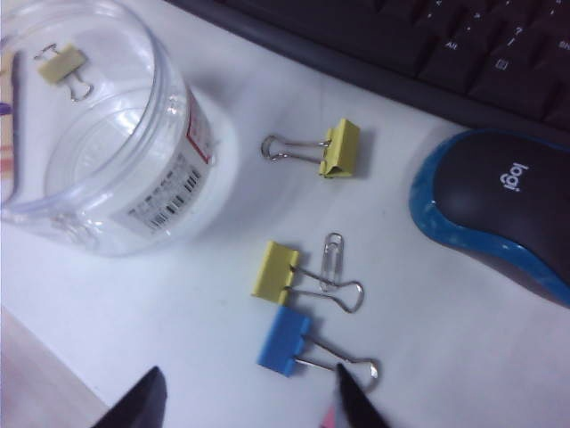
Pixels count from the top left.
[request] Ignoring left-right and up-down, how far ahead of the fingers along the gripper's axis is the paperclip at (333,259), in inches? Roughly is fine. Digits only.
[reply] 3
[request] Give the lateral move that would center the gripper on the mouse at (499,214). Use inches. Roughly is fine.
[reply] 3 to the right
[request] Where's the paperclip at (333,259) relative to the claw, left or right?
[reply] right
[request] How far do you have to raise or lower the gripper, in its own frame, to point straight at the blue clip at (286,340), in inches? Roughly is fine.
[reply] 2 down
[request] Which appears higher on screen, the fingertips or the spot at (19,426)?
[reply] The fingertips.
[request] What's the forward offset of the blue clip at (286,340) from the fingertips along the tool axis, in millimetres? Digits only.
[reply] 56
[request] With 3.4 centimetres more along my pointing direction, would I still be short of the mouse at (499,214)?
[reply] Yes.
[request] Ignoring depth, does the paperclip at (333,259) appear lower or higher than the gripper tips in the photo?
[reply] Higher.
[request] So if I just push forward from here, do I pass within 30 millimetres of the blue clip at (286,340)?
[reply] No.
